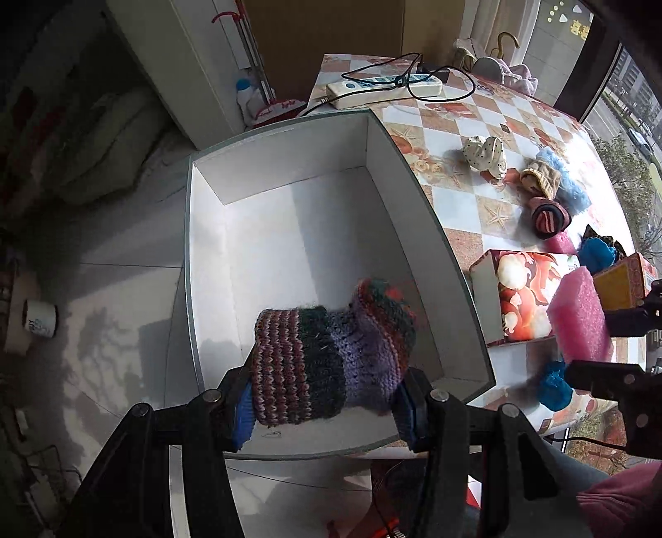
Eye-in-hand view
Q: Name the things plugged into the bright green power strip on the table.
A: The power strip is whitish, not bright green; only dark cables are visible by it.
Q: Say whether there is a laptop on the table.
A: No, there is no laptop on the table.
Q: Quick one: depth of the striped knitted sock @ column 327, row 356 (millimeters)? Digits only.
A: 92
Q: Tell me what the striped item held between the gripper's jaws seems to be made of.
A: It seems to be made of knitted yarn.
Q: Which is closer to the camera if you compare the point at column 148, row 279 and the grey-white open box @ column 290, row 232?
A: grey-white open box @ column 290, row 232
